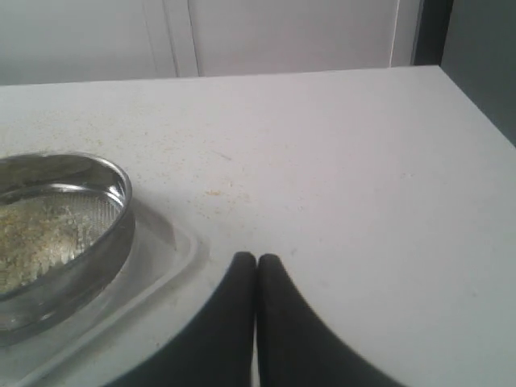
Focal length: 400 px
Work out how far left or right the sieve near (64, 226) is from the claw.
From here, 17.3 centimetres left.
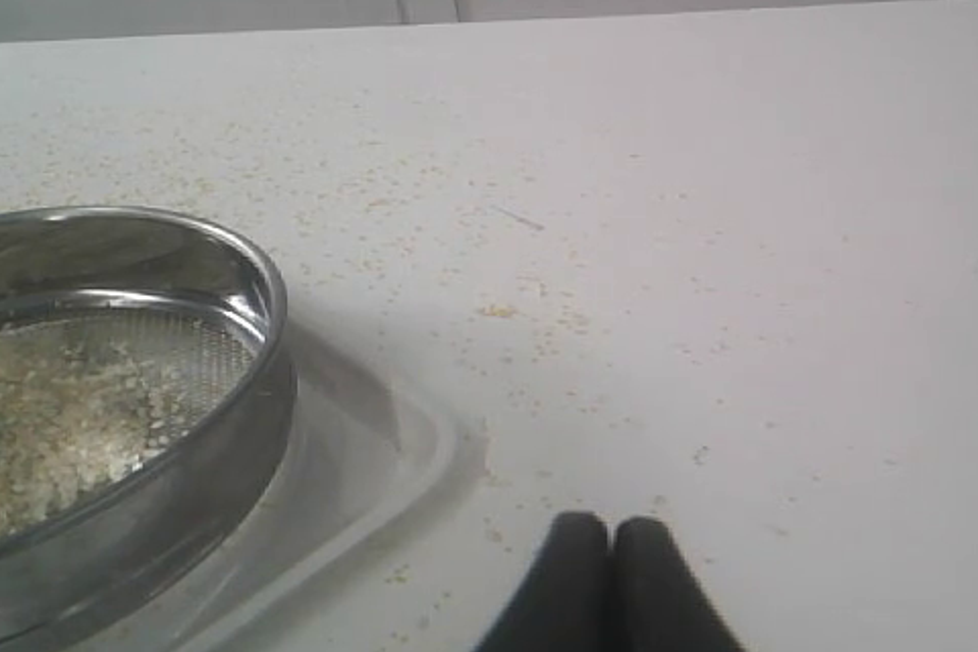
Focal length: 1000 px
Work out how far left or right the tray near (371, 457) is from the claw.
From here, 7.9 centimetres left.
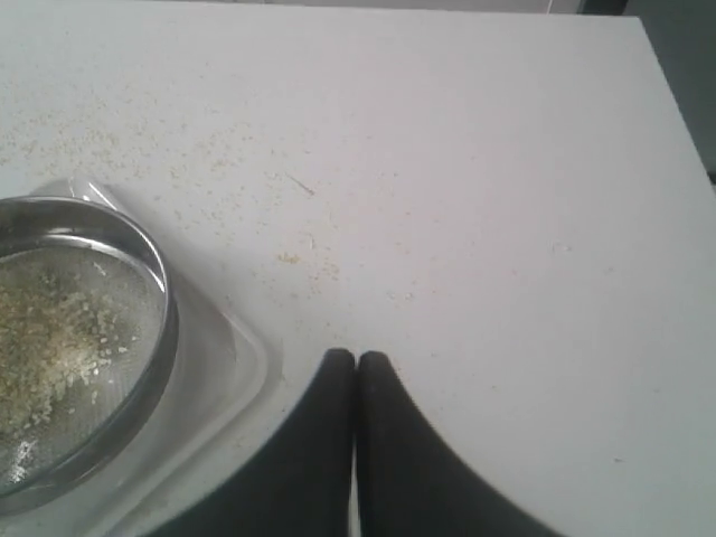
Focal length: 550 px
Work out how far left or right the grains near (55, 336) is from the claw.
From here, 18.5 centimetres left.
